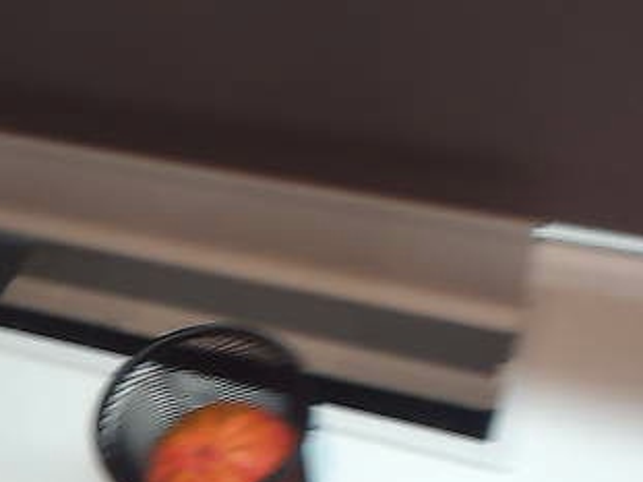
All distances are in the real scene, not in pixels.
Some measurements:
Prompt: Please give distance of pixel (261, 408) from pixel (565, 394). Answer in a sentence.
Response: The distance is about 169 millimetres.

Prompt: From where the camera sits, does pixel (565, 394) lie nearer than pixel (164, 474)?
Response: no

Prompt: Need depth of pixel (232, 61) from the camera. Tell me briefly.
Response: Maybe 504 millimetres.

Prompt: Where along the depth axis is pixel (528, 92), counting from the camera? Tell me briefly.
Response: Maybe 462 millimetres.

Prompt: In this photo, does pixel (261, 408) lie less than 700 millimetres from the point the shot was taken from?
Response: yes

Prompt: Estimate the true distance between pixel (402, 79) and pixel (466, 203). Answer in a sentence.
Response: It comes to 90 millimetres.

